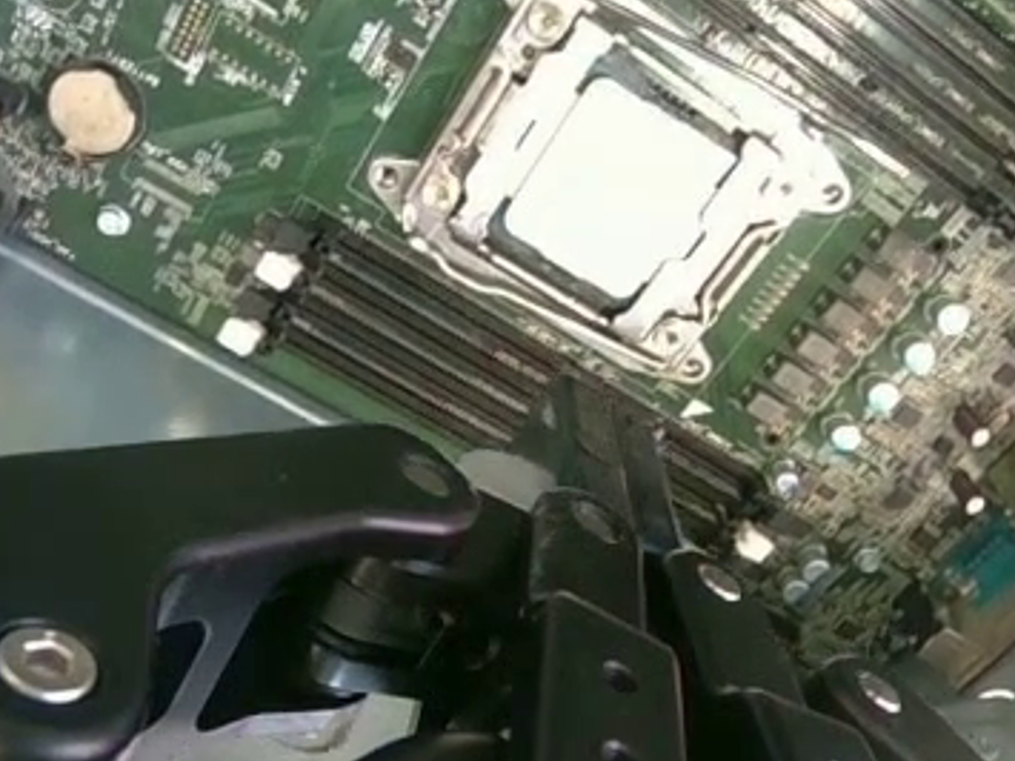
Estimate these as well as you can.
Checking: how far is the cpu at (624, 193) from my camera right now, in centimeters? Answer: 27.4
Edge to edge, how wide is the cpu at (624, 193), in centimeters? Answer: 4.2
